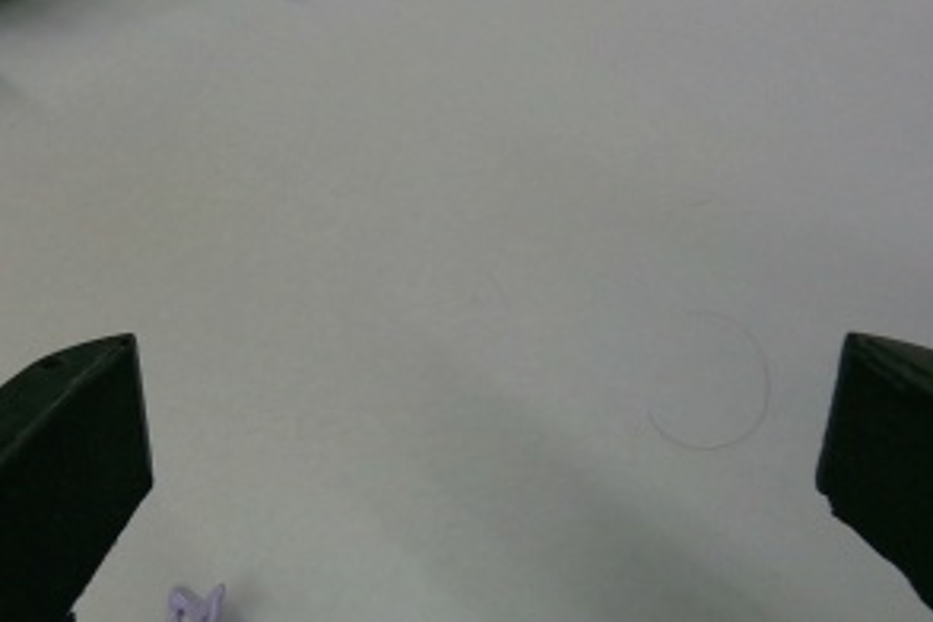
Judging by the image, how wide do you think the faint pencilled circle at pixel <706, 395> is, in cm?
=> 2.6 centimetres.
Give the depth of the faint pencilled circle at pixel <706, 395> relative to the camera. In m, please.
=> 0.161 metres.
